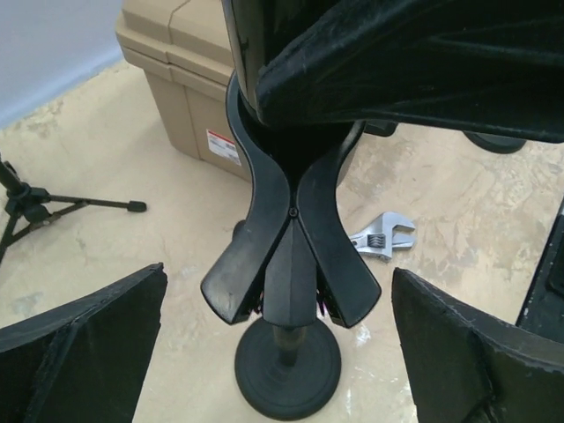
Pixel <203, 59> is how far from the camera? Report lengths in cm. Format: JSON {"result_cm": 35.9}
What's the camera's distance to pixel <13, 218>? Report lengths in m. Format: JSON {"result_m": 0.413}
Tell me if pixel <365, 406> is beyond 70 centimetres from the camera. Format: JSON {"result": false}
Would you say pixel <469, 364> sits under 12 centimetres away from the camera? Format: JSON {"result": true}
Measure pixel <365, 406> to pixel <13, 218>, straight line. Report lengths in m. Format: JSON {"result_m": 0.418}
